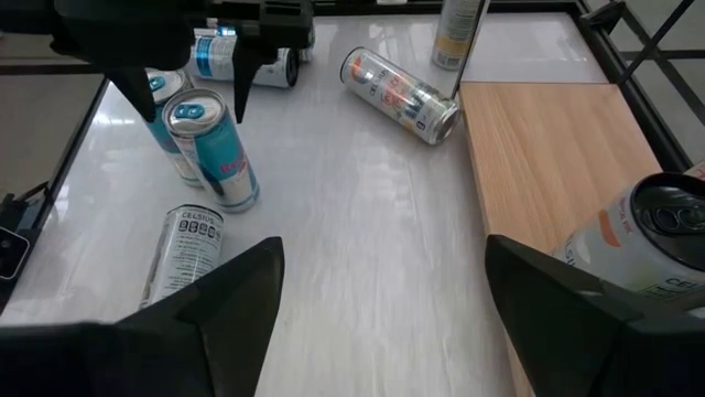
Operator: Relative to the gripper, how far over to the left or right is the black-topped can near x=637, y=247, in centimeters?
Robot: Just about 12.9 centimeters to the right.
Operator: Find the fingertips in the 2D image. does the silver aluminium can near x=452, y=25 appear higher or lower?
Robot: In the 2D image, the silver aluminium can near x=452, y=25 appears higher than the fingertips.
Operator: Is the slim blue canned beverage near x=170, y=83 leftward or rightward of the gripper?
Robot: Left, I think.
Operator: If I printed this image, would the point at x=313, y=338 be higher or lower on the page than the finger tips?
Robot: The point at x=313, y=338 is lower in the image.
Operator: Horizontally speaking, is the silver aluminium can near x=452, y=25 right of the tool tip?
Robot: yes
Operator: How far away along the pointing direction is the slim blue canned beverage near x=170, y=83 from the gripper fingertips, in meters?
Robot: 0.234 meters or so.
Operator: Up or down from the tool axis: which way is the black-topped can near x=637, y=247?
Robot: Shift down.
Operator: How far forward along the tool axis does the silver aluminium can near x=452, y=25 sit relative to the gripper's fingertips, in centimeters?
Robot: Something like 41.5 centimeters.
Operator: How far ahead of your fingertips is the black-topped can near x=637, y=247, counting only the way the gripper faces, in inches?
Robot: 2.3 inches more.
